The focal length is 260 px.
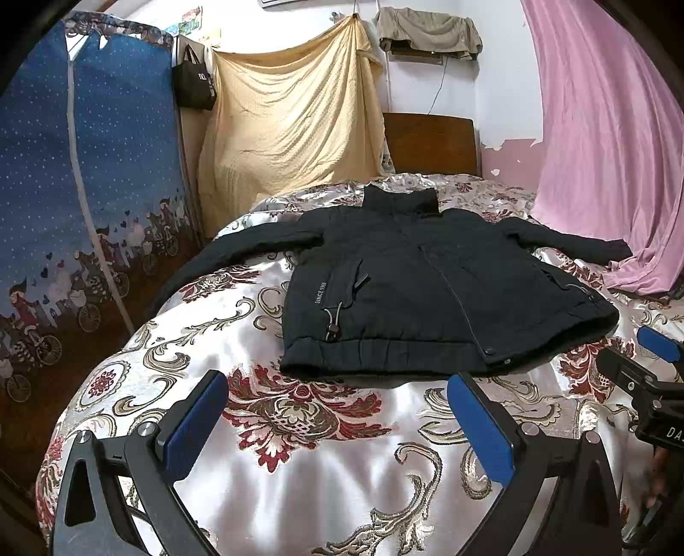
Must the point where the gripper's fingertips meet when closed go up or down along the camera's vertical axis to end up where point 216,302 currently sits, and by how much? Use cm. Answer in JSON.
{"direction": "up", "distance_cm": 2.8}

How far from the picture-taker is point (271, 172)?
1264 millimetres

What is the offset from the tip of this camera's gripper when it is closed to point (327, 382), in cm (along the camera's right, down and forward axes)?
(-1.2, 5.3, 13.1)

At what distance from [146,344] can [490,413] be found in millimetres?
343

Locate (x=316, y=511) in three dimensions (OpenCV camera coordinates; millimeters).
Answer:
(-12, 115, 108)

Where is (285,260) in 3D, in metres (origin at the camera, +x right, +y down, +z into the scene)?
(-0.105, -0.072, 0.504)

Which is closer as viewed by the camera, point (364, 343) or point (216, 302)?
point (364, 343)

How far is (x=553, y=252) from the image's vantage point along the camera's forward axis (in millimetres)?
469

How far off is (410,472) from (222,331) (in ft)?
0.824

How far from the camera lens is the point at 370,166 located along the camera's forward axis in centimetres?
162.1

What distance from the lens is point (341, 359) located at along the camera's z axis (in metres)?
0.267

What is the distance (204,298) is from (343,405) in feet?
0.819

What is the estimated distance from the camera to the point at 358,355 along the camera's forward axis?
10.48 inches

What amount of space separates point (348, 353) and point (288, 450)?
140 mm

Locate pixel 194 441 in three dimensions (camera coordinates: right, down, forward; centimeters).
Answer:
(-5.1, 5.0, 7.3)

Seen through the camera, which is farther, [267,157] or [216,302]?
[267,157]

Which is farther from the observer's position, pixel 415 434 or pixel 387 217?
pixel 387 217

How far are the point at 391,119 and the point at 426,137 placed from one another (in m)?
0.283

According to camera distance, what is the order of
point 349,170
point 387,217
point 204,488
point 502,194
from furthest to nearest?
point 349,170 → point 502,194 → point 387,217 → point 204,488

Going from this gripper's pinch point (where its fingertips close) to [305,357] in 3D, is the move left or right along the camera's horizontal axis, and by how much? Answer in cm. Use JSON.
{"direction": "left", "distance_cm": 3.5}

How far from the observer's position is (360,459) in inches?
5.42

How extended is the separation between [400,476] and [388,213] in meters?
0.705

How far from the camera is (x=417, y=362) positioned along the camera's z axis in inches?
10.27

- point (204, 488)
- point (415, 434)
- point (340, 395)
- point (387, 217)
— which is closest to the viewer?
point (204, 488)

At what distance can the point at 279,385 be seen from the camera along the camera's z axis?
0.814 feet

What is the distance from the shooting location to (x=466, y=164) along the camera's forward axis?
64.13 inches

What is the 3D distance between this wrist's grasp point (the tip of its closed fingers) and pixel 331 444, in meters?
0.062
